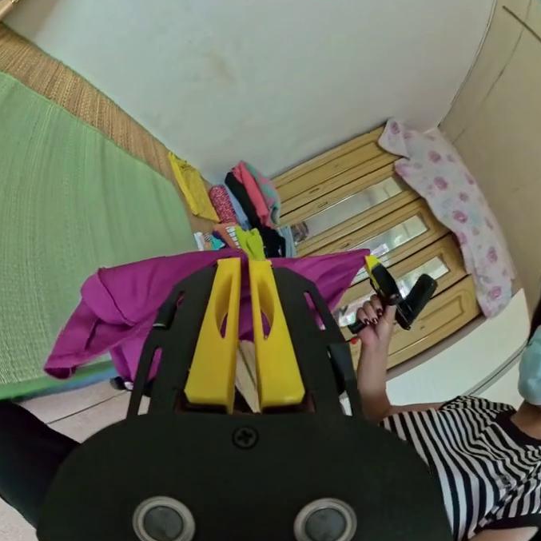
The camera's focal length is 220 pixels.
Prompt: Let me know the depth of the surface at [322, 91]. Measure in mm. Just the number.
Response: 1070

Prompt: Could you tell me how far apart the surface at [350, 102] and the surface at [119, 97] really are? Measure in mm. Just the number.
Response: 1384

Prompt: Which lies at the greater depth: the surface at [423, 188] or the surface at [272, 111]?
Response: surface at [423, 188]

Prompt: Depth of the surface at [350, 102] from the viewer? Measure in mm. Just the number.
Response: 1236

